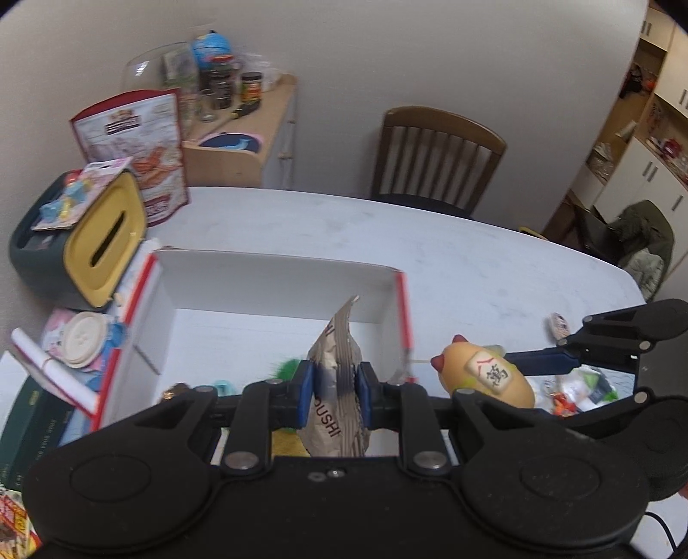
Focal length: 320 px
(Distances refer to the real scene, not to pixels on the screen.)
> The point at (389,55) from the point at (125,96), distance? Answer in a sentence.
The Euclidean distance from the point at (389,55) to the point at (125,96) measures 86.2 cm.
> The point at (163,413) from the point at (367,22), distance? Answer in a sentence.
The Euclidean distance from the point at (163,413) to the point at (367,22) measures 111.5 cm.
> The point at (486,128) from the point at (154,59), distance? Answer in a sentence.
The Euclidean distance from the point at (486,128) to the point at (154,59) measures 101.5 cm.
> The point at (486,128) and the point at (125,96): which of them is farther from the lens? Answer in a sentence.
Of the point at (486,128) and the point at (125,96), the camera is farther from the point at (486,128).
